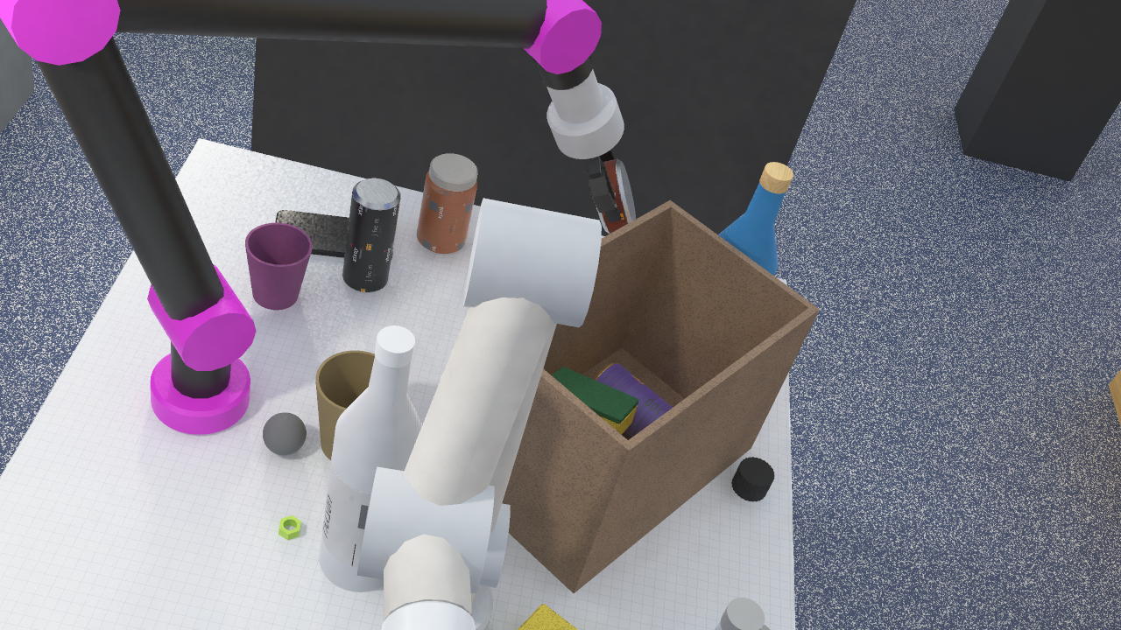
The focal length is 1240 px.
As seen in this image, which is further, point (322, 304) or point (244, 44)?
point (244, 44)

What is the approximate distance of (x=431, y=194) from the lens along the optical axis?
1449mm

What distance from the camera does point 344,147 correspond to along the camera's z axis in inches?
74.90

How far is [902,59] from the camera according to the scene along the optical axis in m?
3.605

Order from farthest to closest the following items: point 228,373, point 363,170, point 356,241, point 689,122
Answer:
point 363,170
point 689,122
point 356,241
point 228,373

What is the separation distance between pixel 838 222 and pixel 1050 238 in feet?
1.908

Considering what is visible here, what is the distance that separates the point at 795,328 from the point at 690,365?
19.8 cm

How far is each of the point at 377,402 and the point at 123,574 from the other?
0.314 meters

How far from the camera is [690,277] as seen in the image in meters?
1.329

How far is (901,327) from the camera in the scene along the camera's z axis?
107.35 inches

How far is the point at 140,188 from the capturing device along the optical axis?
100.3cm

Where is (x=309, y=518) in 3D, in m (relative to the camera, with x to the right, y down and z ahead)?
(-0.243, 0.197, 1.196)

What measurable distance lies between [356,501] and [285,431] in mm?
190

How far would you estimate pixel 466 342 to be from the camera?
31.40 inches

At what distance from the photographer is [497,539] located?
1.032m

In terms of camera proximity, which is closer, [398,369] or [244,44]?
[398,369]

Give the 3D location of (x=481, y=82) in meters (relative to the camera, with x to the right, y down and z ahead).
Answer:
(-0.115, -0.338, 1.795)
